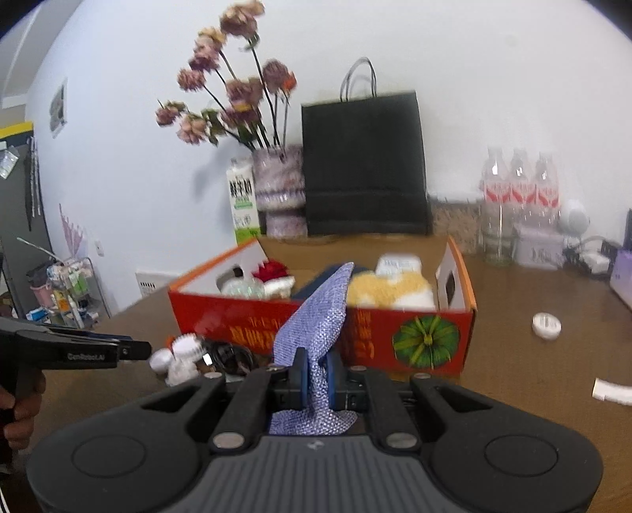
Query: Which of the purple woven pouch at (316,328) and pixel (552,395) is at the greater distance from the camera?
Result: The more distant is pixel (552,395).
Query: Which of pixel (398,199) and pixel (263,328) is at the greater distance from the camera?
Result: The more distant is pixel (398,199).
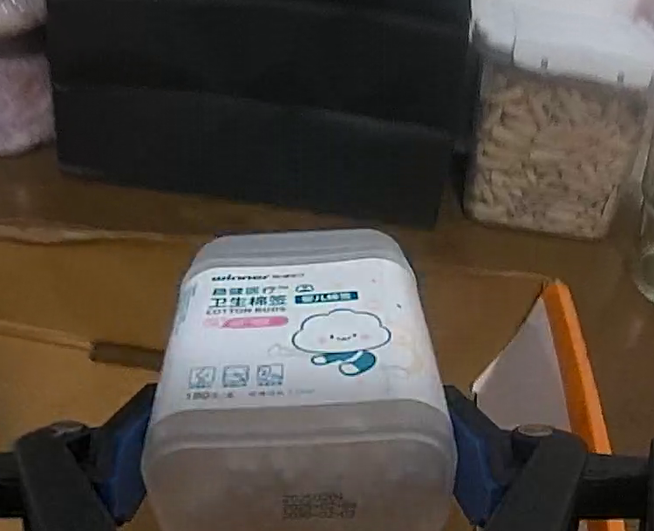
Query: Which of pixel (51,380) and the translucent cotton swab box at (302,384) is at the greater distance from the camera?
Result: The more distant is pixel (51,380).
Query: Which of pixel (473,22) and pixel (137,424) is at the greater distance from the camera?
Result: The more distant is pixel (473,22).
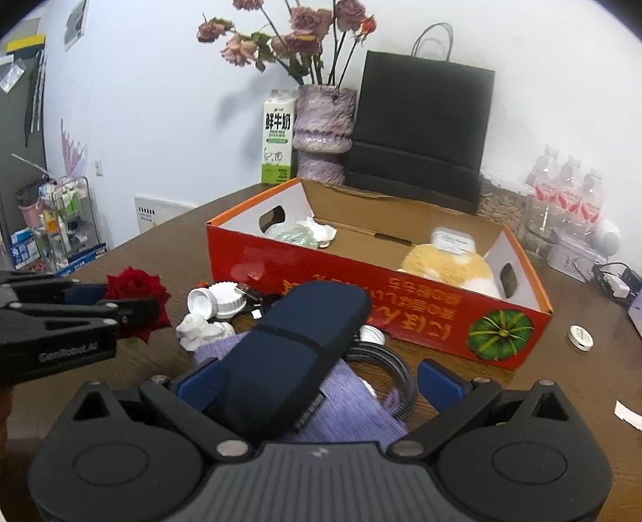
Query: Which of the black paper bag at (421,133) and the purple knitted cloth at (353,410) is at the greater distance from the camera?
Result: The more distant is the black paper bag.
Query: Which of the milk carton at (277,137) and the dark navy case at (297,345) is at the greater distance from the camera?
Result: The more distant is the milk carton.
